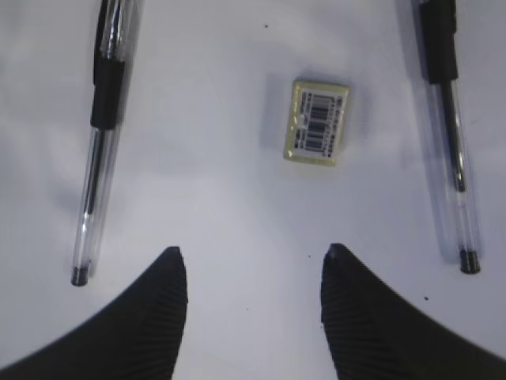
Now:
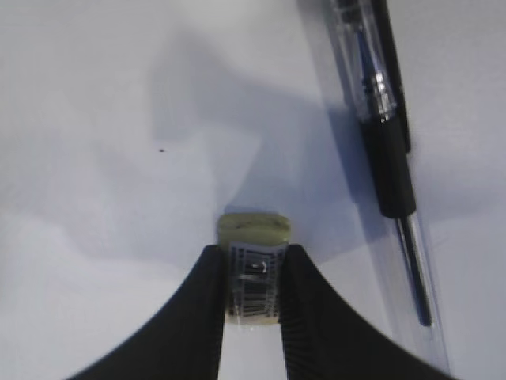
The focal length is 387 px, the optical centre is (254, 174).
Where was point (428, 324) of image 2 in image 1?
[463, 190]
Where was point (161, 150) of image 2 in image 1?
[266, 26]
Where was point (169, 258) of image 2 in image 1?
[257, 119]
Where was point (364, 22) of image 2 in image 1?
out of view
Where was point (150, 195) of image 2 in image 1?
[250, 63]
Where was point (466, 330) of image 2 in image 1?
[495, 201]
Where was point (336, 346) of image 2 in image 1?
on the gripper
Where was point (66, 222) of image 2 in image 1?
[186, 84]
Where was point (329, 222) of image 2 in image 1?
[385, 91]
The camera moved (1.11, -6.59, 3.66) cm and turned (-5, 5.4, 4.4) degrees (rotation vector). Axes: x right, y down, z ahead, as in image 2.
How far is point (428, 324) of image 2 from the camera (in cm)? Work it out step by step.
Same point in image 1: (463, 190)
Lens distortion: small
Without the rotation = (463, 190) rotated by (5, -5.4, -4.4) degrees = (418, 142)
Parallax in y = 142 − 324 = -182 px
Pixels from centre = 142 − 174 = -32 px
Depth = (focal length × move down − pixels from centre × move ahead) / parallax = (387 × (-6.59) − (-32) × 3.66) / (-182) = (-2550.33 − (-117.12)) / (-182) = -2433.21 / (-182) = 13.4 cm
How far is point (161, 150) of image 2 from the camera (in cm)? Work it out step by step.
Same point in image 1: (266, 26)
Lens distortion: small
Without the rotation = (266, 26) rotated by (5, -5.4, -4.4) degrees = (216, -14)
Parallax in y = -14 − 150 = -164 px
Pixels from centre = -14 − 174 = -188 px
Depth = (focal length × move down − pixels from centre × move ahead) / parallax = (387 × (-6.59) − (-188) × 3.66) / (-164) = (-2550.33 − (-688.08)) / (-164) = -1862.25 / (-164) = 11.4 cm
